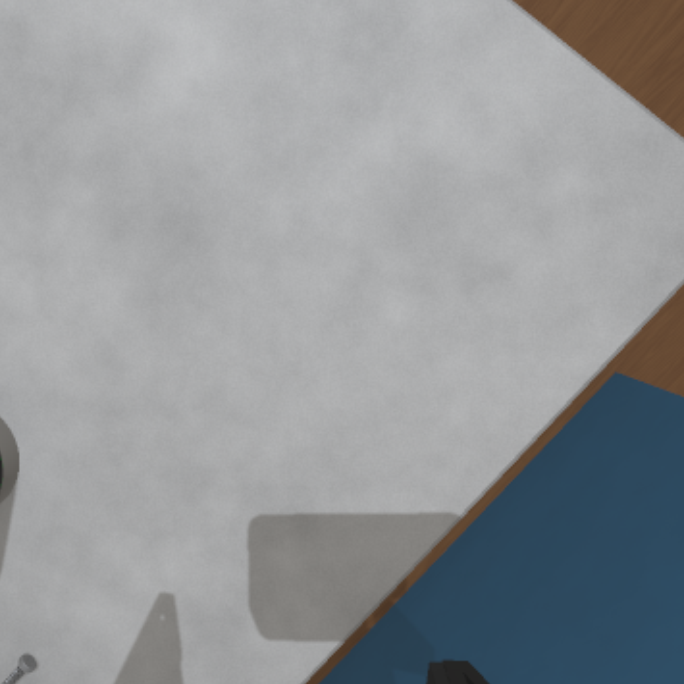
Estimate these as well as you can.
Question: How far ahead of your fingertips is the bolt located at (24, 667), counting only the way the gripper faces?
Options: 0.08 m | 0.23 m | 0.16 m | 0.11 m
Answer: 0.16 m

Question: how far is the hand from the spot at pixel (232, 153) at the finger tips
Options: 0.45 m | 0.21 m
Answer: 0.21 m

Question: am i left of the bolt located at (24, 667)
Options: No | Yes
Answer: No

